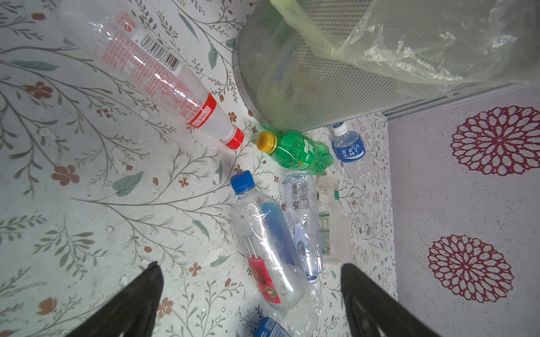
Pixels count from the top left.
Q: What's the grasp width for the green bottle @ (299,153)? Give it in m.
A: I'd estimate 0.058 m.
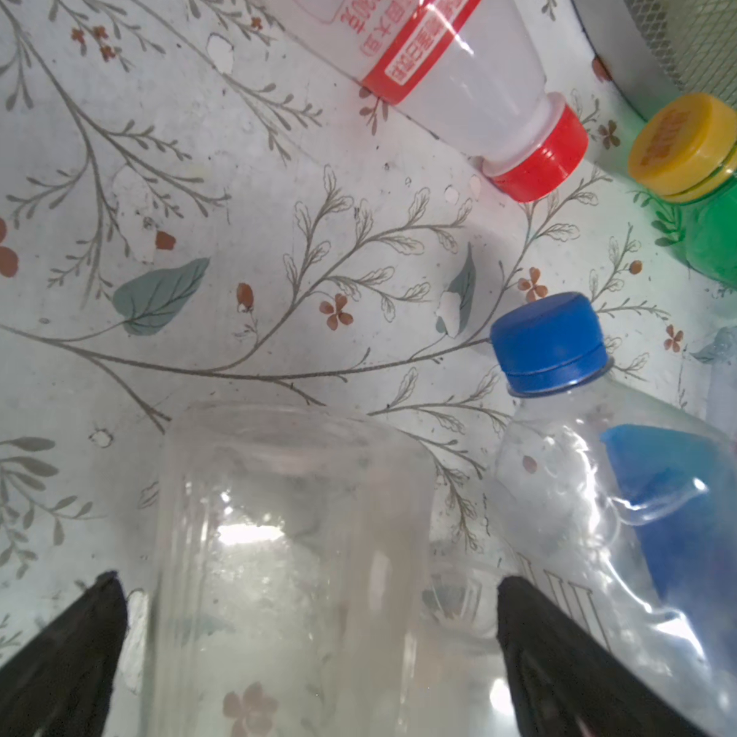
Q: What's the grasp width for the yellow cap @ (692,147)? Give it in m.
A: I'd estimate 0.033 m.
